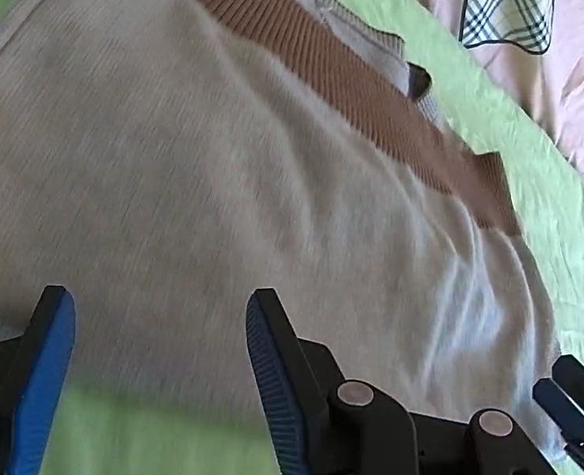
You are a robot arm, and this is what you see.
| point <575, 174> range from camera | 30 inches |
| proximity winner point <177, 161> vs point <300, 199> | point <177, 161> |
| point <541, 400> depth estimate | 12 inches |
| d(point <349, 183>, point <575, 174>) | 29 inches |
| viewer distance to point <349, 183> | 9 inches |
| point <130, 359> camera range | 5 inches |
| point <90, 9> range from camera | 6 inches |
